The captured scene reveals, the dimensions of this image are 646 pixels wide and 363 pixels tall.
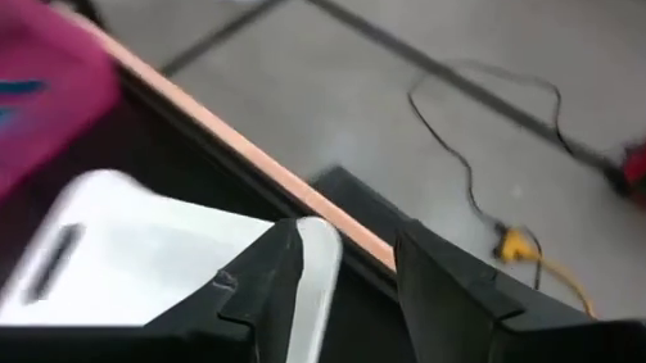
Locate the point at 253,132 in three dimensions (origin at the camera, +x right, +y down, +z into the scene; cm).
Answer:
(-24.2, -17.1, 145.0)

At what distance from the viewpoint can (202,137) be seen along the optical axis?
0.40 metres

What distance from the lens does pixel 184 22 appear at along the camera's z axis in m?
1.72

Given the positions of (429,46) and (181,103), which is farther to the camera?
(429,46)

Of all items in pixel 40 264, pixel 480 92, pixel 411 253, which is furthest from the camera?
pixel 480 92

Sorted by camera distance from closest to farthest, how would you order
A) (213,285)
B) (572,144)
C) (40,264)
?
(213,285) < (40,264) < (572,144)

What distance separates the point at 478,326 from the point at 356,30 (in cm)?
181.1

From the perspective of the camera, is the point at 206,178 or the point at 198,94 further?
the point at 198,94

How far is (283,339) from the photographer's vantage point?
0.269 ft

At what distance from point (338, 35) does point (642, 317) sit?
1394 mm

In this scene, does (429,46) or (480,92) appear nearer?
(480,92)

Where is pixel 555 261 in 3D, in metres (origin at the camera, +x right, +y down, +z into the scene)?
(0.691, 0.236, 1.259)

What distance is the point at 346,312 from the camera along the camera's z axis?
1.103 feet

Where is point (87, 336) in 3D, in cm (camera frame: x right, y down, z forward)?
(-1.9, 1.3, 3.4)

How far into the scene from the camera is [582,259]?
126.2cm

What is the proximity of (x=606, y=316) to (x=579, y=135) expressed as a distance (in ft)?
2.11

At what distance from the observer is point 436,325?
7.9 centimetres

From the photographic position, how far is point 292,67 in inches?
63.64

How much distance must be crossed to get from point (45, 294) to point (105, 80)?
0.22 m

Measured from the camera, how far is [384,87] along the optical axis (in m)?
1.59

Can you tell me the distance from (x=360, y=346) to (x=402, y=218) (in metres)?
0.43

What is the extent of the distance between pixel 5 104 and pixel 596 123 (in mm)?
1742

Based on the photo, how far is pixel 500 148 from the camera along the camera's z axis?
4.796 feet
